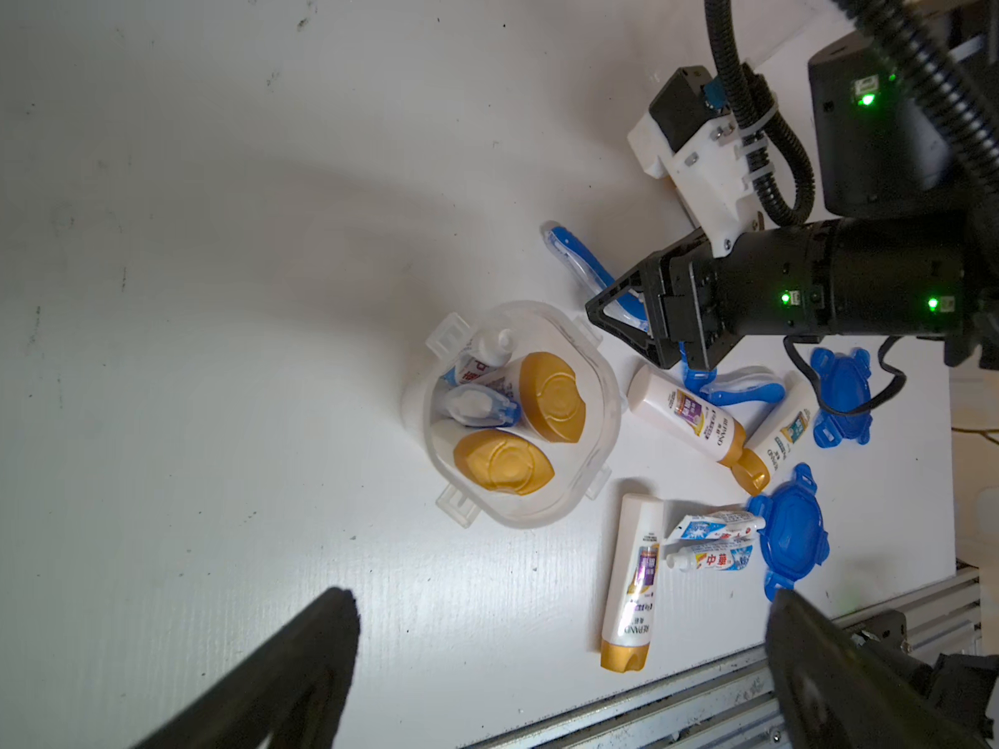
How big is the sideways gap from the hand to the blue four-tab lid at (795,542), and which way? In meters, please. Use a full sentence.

In the left-right direction, the blue four-tab lid at (795,542) is displaced from the claw by 0.231 meters to the right.

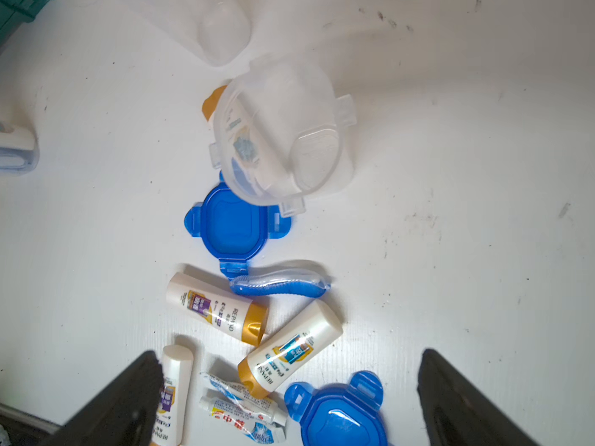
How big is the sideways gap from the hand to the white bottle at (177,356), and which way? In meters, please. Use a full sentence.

In the left-right direction, the white bottle at (177,356) is displaced from the claw by 0.126 meters to the left.

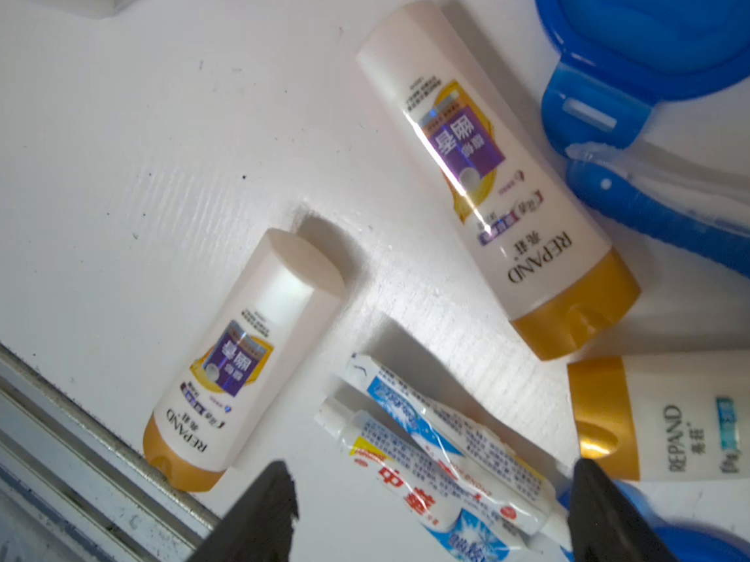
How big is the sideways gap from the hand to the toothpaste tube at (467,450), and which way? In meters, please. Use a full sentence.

In the left-right direction, the toothpaste tube at (467,450) is displaced from the claw by 0.016 meters to the right.

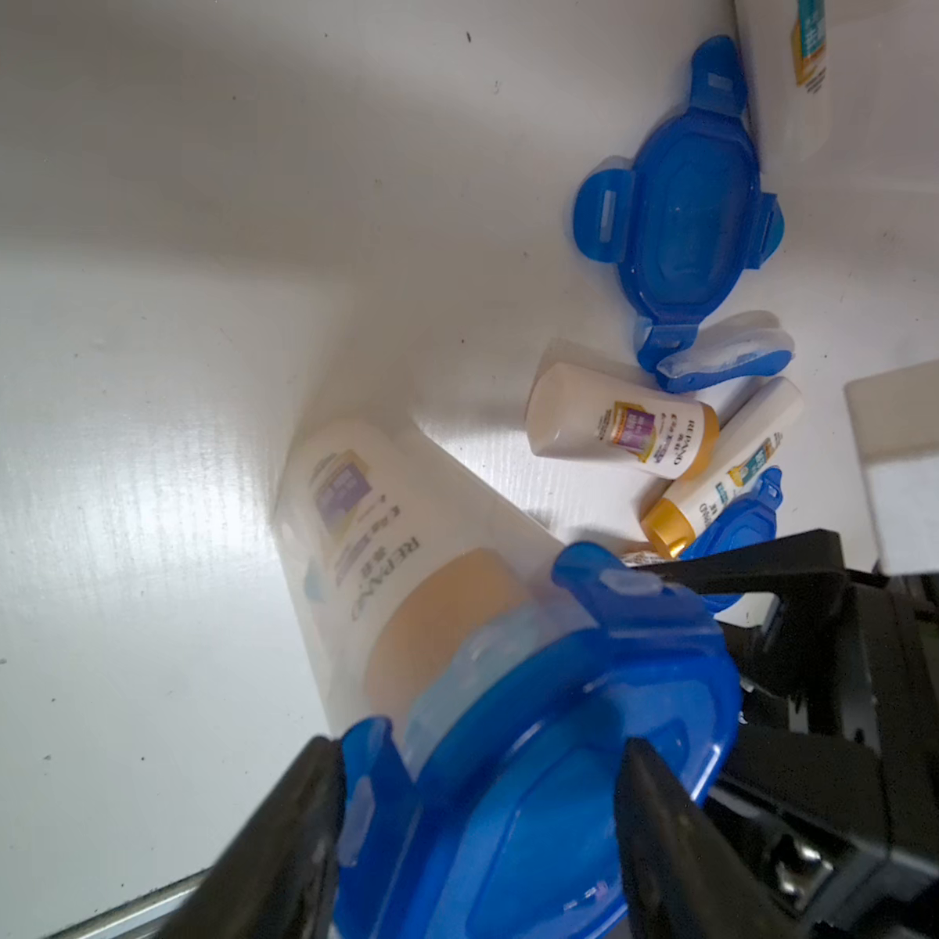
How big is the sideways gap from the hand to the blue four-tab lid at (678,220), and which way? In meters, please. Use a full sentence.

In the left-right direction, the blue four-tab lid at (678,220) is displaced from the claw by 0.088 meters to the right.

